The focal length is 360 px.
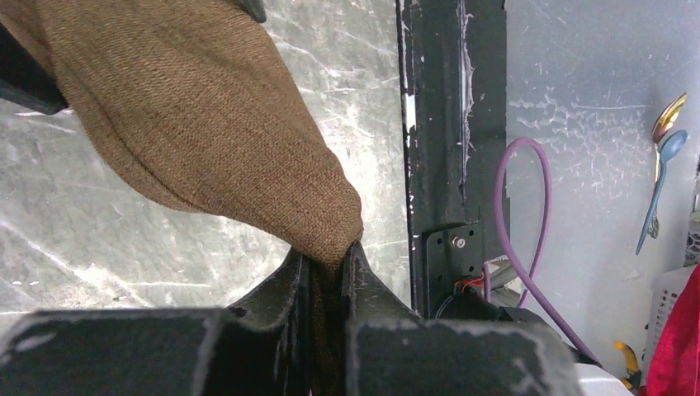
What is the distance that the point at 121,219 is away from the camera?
25.4cm

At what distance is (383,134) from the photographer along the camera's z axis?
32.1 cm

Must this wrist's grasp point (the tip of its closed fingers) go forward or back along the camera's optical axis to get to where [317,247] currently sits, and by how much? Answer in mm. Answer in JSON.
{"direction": "back", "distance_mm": 34}

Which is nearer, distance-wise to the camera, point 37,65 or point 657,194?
point 37,65

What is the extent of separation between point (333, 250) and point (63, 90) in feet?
0.414

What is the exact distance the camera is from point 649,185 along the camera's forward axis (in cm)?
48.8

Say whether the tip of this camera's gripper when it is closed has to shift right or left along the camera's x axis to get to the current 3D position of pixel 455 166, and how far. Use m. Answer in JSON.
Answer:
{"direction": "right", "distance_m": 0.111}

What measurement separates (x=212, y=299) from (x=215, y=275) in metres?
0.020

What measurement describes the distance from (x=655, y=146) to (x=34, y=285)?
0.684 metres

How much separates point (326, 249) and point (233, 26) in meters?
0.089

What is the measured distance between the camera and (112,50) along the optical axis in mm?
125

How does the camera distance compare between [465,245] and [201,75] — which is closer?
[201,75]

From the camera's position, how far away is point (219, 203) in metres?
0.116

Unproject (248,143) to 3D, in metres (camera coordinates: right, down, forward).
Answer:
(-0.032, -0.018, 0.114)

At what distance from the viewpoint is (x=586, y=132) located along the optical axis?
41.9cm

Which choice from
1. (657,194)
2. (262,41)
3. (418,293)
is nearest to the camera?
(262,41)

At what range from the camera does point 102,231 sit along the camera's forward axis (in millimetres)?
250

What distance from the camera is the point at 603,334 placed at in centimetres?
51.4

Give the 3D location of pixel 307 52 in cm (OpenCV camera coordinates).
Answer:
(-3.3, -11.7, 28.2)

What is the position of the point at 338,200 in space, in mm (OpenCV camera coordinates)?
(-4, 0, 117)

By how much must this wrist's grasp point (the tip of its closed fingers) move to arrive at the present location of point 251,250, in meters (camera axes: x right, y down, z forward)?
(-0.075, 0.024, 0.145)

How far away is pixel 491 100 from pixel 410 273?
0.192 meters

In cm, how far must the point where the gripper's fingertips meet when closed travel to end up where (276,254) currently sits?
16.6

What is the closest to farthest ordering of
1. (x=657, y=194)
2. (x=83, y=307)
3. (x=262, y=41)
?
(x=262, y=41)
(x=83, y=307)
(x=657, y=194)

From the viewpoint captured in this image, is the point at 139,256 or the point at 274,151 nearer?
the point at 274,151

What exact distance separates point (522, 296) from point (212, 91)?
42.8cm

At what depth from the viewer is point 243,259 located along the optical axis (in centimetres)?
29.3
